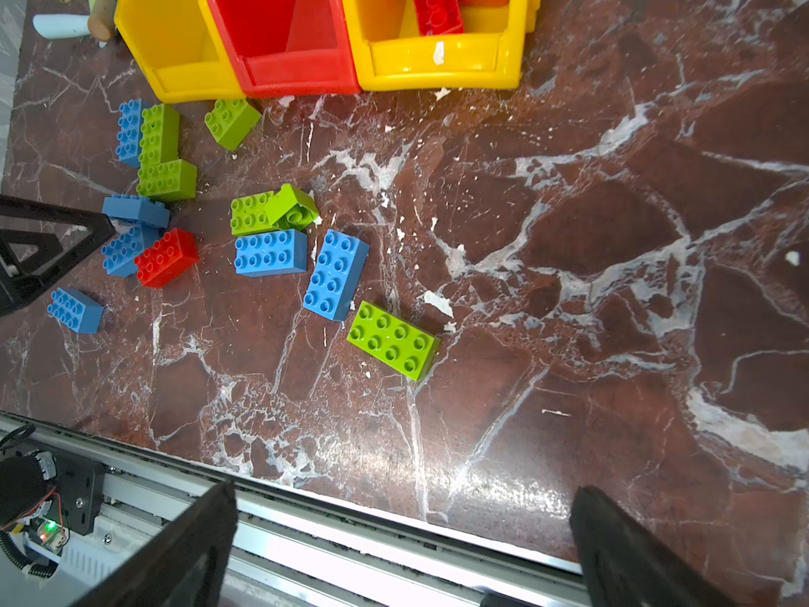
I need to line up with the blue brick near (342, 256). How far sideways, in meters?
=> left by 0.042 m
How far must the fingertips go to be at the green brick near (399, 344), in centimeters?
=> 15.5 cm
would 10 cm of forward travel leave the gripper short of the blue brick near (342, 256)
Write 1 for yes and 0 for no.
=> 1
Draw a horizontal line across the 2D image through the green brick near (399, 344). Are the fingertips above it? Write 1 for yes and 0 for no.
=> 0
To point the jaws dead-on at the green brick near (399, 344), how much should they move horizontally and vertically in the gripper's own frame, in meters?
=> right by 0.003 m, down by 0.047 m
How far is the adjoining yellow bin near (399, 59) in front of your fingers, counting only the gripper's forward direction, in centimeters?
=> 23.0 cm
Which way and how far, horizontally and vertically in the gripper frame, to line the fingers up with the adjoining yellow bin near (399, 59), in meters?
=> right by 0.004 m, up by 0.125 m
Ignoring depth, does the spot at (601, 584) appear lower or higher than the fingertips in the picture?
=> lower
